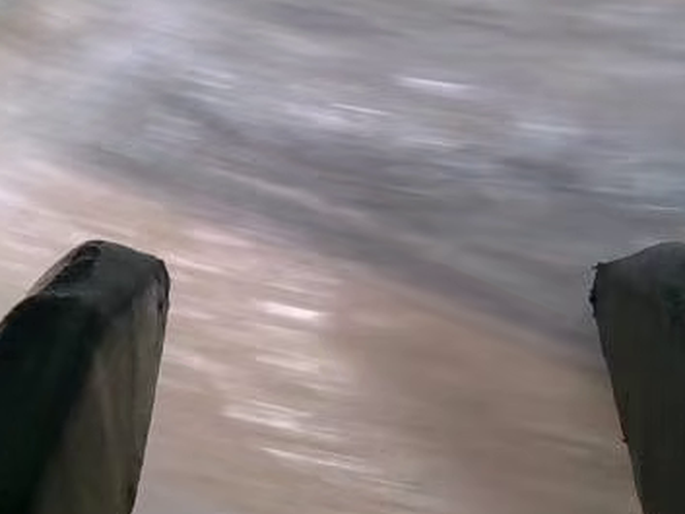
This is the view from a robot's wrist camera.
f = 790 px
Determine whether the surface at [346, 396] is located at a distance greater than 7 centimetres from the camera.
Yes.
Quick one: the surface at [136, 423] or the surface at [354, 291], which is farther out from the camera?
The surface at [354, 291].
Which object lies further away from the lens, the surface at [342, 268] or the surface at [28, 452]?
The surface at [342, 268].
which is deeper the surface at [408, 472] or the surface at [670, 301]
The surface at [408, 472].
